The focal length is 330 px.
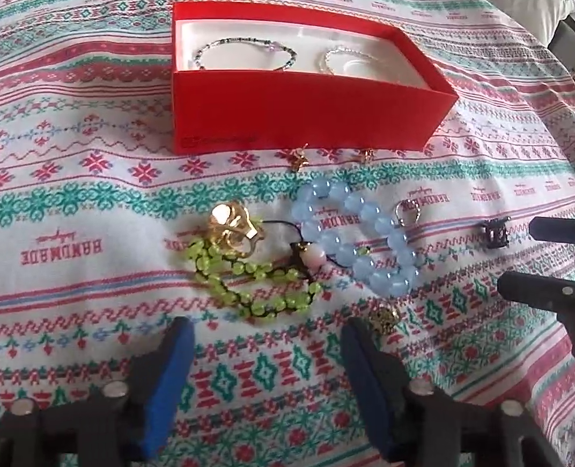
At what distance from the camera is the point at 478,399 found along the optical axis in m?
0.14

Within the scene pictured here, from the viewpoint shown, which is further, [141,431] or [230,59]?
[230,59]

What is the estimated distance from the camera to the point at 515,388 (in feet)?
0.44

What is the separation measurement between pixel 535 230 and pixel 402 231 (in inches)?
4.93

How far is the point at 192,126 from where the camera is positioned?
0.16 m

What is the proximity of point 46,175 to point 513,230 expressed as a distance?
1.037 ft

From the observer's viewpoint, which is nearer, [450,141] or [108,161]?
[108,161]

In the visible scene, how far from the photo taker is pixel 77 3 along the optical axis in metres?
0.23

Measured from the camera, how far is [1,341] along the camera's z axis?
0.10m

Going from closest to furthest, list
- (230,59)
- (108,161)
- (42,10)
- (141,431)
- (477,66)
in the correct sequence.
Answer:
(141,431)
(108,161)
(230,59)
(42,10)
(477,66)

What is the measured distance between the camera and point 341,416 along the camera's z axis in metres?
0.12

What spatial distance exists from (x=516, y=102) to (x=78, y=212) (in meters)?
0.49

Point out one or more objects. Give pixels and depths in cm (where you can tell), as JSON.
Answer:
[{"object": "blue bead bracelet", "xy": [360, 238]}, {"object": "patterned bedspread", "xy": [10, 205], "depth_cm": 11.6}, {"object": "green bead bracelet", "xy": [250, 280]}, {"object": "gold ring", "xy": [233, 226]}, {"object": "red box", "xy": [295, 115], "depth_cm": 17.3}]

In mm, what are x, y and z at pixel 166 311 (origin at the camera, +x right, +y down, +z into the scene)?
(-50, 32, 127)

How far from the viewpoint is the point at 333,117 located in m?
0.18

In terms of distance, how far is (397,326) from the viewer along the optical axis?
14.8 centimetres

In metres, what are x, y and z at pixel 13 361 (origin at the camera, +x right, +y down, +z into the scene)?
(-0.115, 0.054, 0.096)

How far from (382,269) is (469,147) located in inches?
6.36
